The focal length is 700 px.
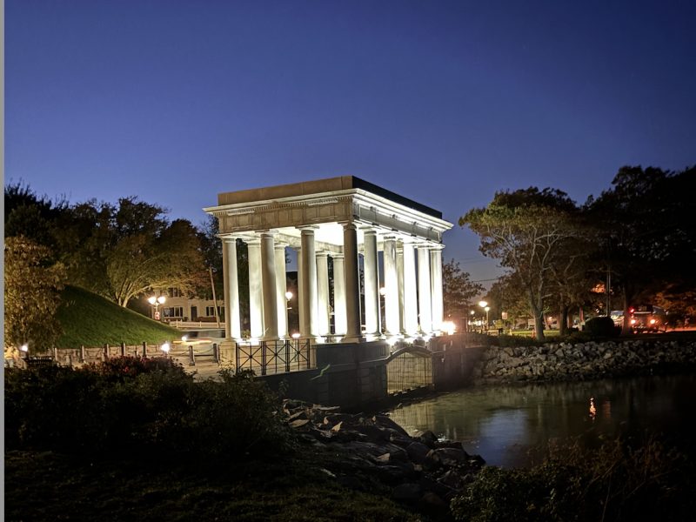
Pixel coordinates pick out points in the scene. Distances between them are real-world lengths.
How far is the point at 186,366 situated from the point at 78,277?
3054 cm

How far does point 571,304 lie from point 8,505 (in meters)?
53.9

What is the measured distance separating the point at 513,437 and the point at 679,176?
38719 millimetres

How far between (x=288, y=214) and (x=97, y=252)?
3057 centimetres

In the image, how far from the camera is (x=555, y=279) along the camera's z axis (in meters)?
54.3

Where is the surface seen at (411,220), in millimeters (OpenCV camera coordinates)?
(3701, -2374, 40969)

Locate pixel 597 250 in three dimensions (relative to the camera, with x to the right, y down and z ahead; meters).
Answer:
(20.00, -0.87, 56.03)

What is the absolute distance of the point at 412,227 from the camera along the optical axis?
136 feet

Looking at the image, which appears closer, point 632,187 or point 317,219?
point 317,219

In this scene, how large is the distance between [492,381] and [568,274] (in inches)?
549

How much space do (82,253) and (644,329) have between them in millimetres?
54032

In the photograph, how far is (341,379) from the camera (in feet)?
104

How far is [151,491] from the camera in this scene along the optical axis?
11.4 meters

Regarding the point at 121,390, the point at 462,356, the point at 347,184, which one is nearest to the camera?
the point at 121,390

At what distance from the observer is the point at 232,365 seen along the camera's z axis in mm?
29312

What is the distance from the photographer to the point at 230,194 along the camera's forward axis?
3666 cm

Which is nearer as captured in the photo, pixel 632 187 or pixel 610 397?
pixel 610 397

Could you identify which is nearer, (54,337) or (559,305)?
(54,337)

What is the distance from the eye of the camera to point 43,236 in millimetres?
55469

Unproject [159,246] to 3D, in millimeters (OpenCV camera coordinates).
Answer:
(-16750, -1277, 62094)

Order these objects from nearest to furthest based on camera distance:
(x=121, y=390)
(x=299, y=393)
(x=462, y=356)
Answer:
(x=121, y=390) → (x=299, y=393) → (x=462, y=356)

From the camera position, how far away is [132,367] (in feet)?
56.6

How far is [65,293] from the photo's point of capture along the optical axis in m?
46.7
